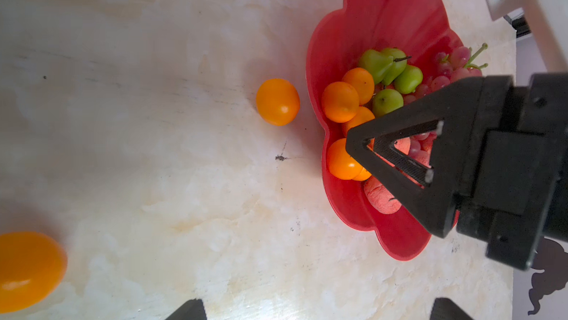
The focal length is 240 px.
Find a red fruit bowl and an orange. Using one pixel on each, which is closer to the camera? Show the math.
Red fruit bowl: at (392, 13), depth ≈ 24.0 cm
Orange: at (277, 99), depth ≈ 17.3 cm
Depths: 17.3 < 24.0
Answer: orange
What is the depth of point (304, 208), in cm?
21.8
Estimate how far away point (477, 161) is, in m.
0.096
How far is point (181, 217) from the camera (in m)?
0.162
